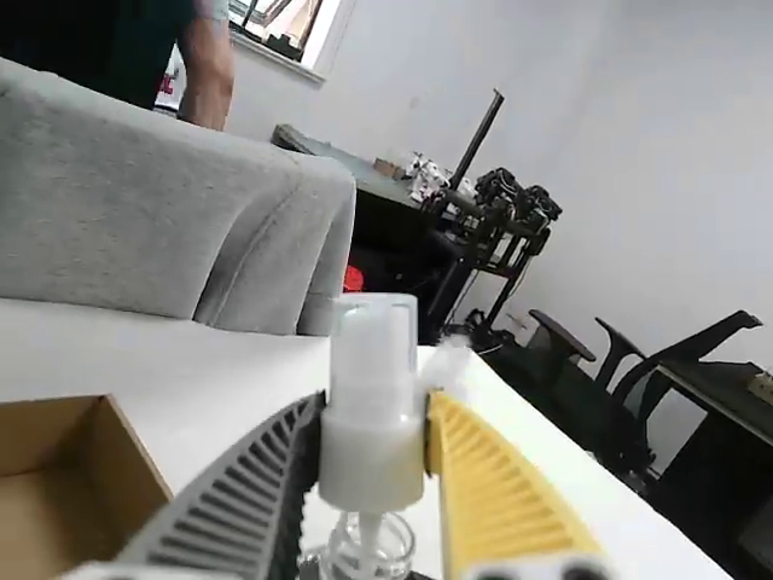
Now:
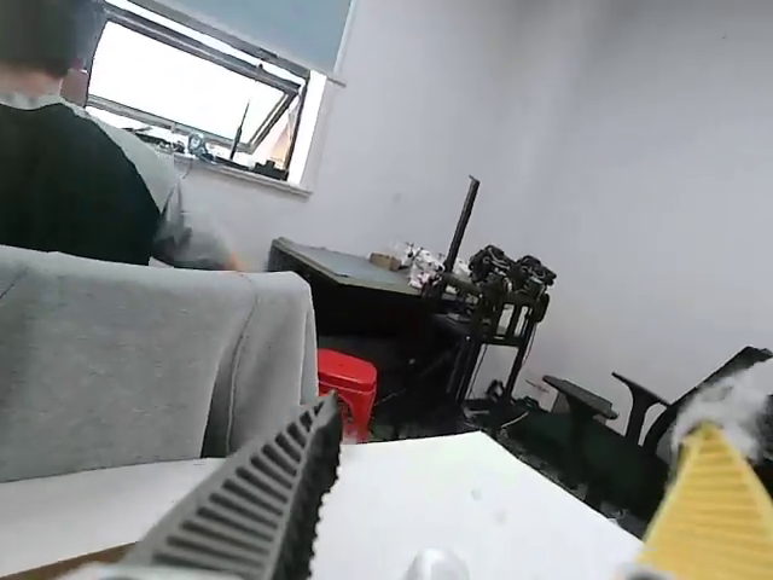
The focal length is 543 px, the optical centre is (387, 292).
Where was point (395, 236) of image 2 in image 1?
[404, 144]
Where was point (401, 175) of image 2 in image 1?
[421, 79]
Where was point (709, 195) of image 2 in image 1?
[733, 156]
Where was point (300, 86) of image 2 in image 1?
out of view
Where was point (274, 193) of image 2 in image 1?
[285, 74]
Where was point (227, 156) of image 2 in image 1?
[239, 22]
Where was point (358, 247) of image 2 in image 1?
[363, 149]
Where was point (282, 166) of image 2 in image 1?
[297, 44]
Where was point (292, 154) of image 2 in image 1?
[310, 32]
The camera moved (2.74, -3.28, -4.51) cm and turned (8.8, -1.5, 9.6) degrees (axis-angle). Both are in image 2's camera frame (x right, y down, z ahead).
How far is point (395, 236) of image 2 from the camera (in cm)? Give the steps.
Match in image 1: (404, 144)
Lens distortion: small
Without the rotation = (404, 144) rotated by (-8.8, 1.5, -9.6) degrees = (400, 228)
Disparity in y = 228 - 236 = -8 px, too small to triangulate
Depth by eye ≈ 307.1 cm
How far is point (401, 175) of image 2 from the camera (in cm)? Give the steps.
Match in image 1: (421, 79)
Lens distortion: small
Without the rotation = (421, 79) rotated by (-8.8, 1.5, -9.6) degrees = (406, 166)
Disparity in y = 166 - 175 = -9 px, too small to triangulate
Depth by eye ≈ 300.0 cm
